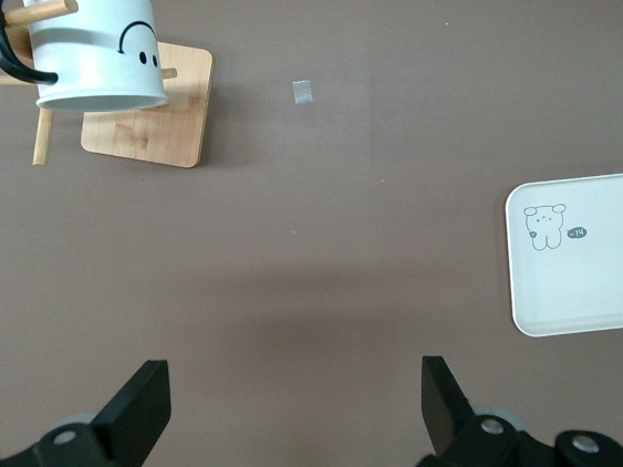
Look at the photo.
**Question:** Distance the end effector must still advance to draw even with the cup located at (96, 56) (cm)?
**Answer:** 14.4 centimeters from the fingertips.

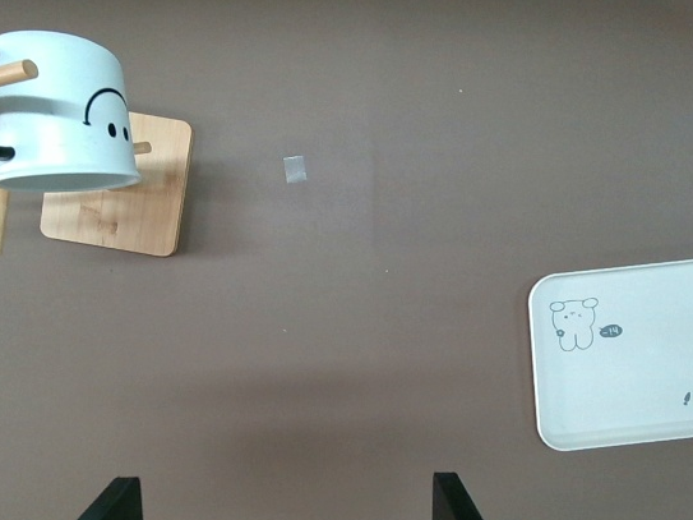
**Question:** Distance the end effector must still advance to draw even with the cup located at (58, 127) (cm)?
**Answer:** 14.6 centimeters from the fingertips.

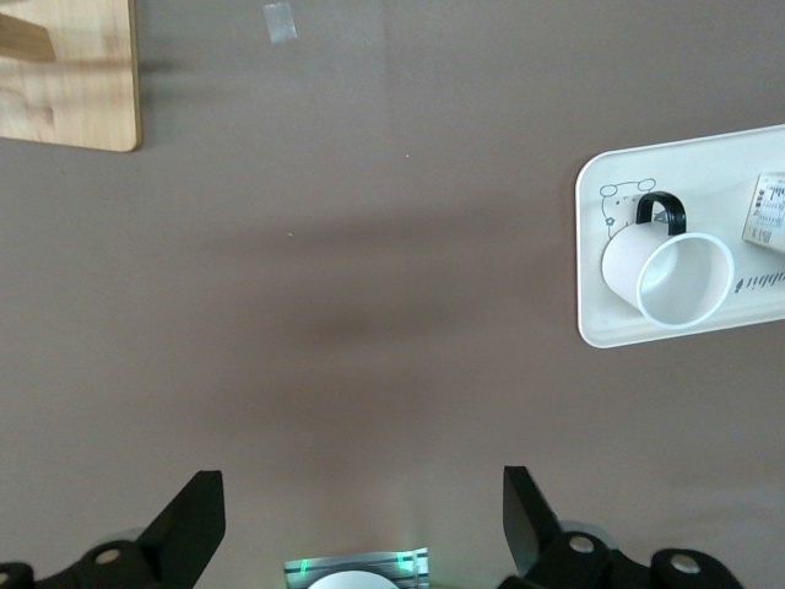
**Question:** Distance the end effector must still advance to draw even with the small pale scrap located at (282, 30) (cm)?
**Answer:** 28.5 centimeters from the fingertips.

